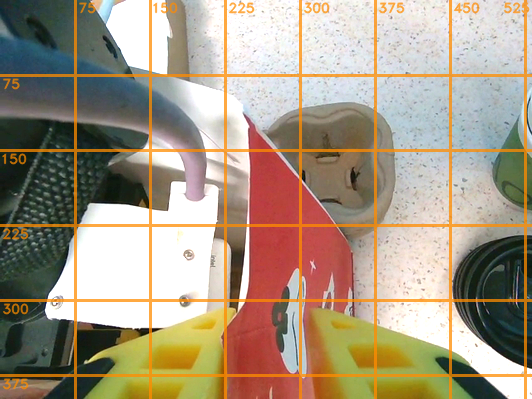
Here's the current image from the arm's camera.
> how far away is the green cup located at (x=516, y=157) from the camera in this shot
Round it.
Roughly 0.23 m.
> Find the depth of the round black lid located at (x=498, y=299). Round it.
I'd say 0.24 m.
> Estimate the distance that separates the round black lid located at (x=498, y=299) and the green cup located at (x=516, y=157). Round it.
Estimated: 0.10 m.
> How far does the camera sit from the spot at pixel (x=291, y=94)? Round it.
The spot at pixel (x=291, y=94) sits about 0.39 m away.
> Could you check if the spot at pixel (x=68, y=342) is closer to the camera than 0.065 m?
no
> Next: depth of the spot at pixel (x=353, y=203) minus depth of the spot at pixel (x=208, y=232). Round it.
Close to 0.13 m.
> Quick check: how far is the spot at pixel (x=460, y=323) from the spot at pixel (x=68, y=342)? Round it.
About 0.29 m apart.
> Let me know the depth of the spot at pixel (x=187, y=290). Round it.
Depth: 0.14 m.
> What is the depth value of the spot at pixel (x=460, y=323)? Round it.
It's roughly 0.28 m from the lens.
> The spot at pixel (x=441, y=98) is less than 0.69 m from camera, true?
yes
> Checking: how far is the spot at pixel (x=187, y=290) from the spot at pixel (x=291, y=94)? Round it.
It's about 0.31 m.
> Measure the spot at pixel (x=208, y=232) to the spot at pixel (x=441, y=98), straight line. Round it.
Around 0.31 m, point to point.
